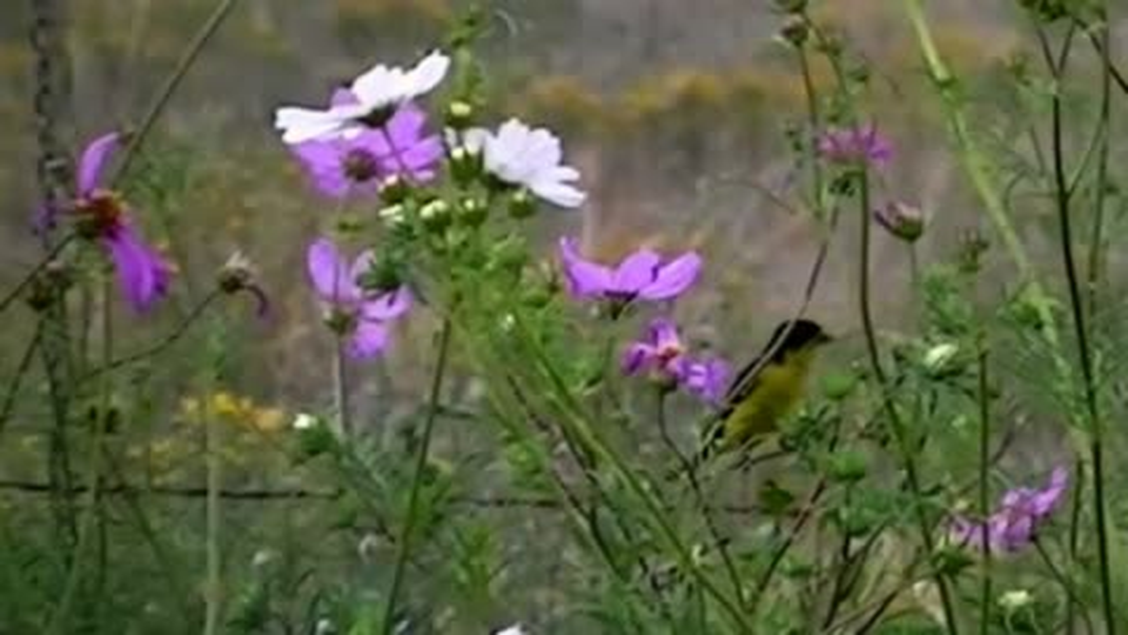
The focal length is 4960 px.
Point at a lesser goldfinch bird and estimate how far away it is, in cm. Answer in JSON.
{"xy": [764, 389], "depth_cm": 223.7}
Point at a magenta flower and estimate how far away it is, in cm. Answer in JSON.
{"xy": [116, 229], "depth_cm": 215.9}
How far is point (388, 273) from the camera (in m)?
1.925
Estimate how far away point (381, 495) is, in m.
2.029
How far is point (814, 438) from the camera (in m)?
2.102
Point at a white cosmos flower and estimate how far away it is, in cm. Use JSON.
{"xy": [363, 99], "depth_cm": 196.7}
